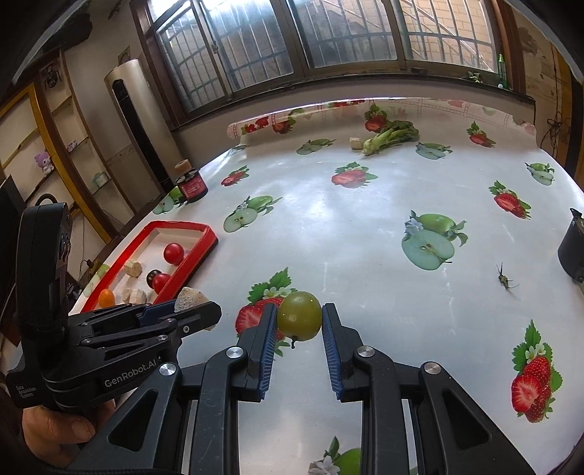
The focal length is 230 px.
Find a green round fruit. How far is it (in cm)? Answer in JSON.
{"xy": [299, 310], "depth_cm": 11.3}
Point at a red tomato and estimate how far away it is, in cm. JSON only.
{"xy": [173, 251], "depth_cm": 28.6}
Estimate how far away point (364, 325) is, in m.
0.17
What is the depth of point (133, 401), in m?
0.04
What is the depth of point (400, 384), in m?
0.06
